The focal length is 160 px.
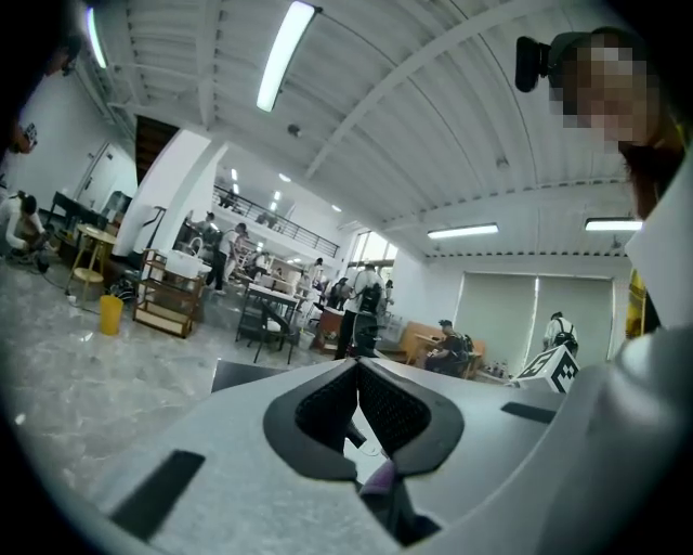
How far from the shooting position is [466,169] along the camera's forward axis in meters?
1.583

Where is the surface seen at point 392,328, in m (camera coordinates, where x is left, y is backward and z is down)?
(-1.093, -4.450, 1.431)

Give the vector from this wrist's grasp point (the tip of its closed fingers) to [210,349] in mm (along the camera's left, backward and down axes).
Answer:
(1570, -1262, 726)

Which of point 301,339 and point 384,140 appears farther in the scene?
point 301,339

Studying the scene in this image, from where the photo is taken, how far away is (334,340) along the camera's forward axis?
2836mm

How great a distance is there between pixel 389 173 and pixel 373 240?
349.9cm

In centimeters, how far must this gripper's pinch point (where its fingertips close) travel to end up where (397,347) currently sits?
445.5

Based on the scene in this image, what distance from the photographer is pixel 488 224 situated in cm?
192.4

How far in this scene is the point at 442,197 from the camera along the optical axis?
2.238 meters

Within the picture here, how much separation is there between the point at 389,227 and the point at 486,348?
11.188 feet

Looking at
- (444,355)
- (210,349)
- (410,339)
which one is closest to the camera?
(210,349)

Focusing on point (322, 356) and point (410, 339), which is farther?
point (410, 339)

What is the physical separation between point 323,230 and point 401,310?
3.557m

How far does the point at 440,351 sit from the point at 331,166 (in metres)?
3.525

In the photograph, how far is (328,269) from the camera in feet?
17.294

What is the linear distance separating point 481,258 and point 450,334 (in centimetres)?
223.2

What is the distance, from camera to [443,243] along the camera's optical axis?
358.4cm

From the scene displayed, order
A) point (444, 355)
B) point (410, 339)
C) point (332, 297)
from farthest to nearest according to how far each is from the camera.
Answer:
point (410, 339) → point (332, 297) → point (444, 355)

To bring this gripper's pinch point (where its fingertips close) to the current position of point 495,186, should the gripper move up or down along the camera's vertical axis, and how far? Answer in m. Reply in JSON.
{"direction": "up", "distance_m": 1.253}

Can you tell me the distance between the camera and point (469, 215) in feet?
7.390

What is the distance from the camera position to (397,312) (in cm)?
490.5

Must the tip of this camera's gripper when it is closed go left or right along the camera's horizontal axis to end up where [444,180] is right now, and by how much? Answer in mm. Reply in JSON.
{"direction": "right", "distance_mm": 1242}

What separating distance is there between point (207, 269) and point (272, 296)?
0.959 metres

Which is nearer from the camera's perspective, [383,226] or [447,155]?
[447,155]

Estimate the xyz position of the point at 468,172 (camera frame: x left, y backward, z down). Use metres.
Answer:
(-1.445, -1.610, -1.332)

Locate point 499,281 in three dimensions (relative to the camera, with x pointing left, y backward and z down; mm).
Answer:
(-3316, -3007, 68)

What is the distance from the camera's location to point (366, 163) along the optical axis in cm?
209.9
